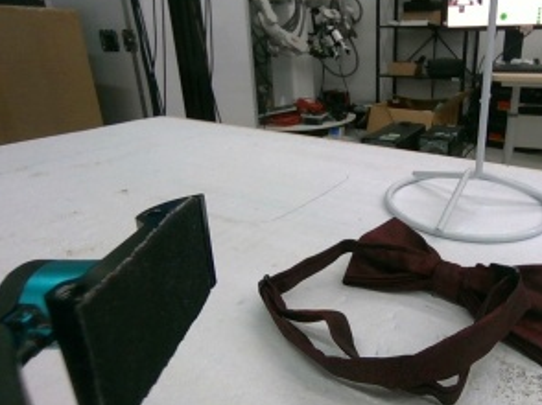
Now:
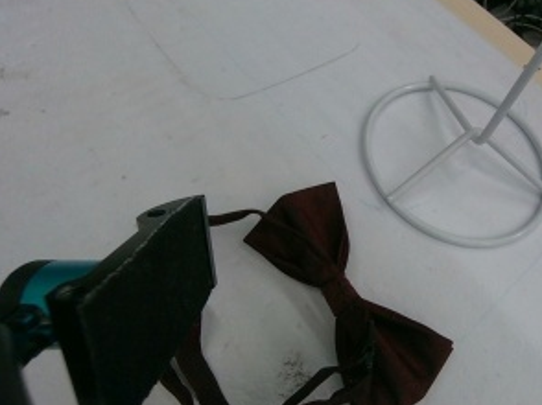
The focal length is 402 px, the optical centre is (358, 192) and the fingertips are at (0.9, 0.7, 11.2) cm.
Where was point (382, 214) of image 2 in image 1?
[440, 242]
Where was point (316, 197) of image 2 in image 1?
[387, 230]
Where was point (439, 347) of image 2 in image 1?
out of view
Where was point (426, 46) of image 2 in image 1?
[396, 166]
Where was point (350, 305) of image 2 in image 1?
[467, 272]
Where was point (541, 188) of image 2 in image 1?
[538, 200]
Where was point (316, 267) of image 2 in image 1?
[418, 263]
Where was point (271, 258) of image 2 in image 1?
[374, 283]
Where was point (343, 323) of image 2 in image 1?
[469, 289]
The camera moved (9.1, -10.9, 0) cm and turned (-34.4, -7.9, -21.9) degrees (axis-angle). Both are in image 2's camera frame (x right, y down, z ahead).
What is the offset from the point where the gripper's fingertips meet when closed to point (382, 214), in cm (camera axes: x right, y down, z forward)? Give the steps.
Same point in image 1: (440, 242)
Lens distortion: small
Without the rotation = (440, 242) rotated by (34.4, 7.9, 21.9) degrees = (533, 33)
Disparity in y = 33 − 214 = -181 px
Pixels from centre = 33 − 192 = -159 px
Depth = (focal length × move down − pixels from centre × move ahead) ÷ disparity = (402 × (-10.9) − (-159) × 0) ÷ (-181) = (-4381.8 − 0) ÷ (-181) = -4381.8 ÷ (-181) = 24.2 cm
Right of the camera = (x − centre x) × depth ÷ focal length = (382 − 358) × 24.2 ÷ 402 = 1.4 cm
Down from the camera = (y − centre y) × depth ÷ focal length = (214 − 192) × 24.2 ÷ 402 = 1.3 cm
From the fingertips = (right, down, depth) − fingertips = (1.4, 1.3, 24.2) − (0.9, 0.7, 11.2) = (0.5, 0.6, 13.0) cm
Between the fingers? no
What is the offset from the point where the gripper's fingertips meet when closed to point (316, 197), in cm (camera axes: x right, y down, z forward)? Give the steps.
Same point in image 1: (387, 230)
Lens distortion: small
Without the rotation = (387, 230) rotated by (34.4, 7.9, 21.9) degrees = (484, -4)
Disparity in y = -4 − 197 = -201 px
Pixels from centre = -4 − 192 = -196 px
Depth = (focal length × move down − pixels from centre × move ahead) ÷ disparity = (402 × (-10.9) − (-196) × 0) ÷ (-201) = (-4381.8 − 0) ÷ (-201) = -4381.8 ÷ (-201) = 21.8 cm
Right of the camera = (x − centre x) × depth ÷ focal length = (316 − 358) × 21.8 ÷ 402 = -2.3 cm
Down from the camera = (y − centre y) × depth ÷ focal length = (197 − 192) × 21.8 ÷ 402 = 0.3 cm
From the fingertips = (right, down, depth) − fingertips = (-2.3, 0.3, 21.8) − (0.9, 0.7, 11.2) = (-3.2, -0.4, 10.6) cm
Between the fingers? no
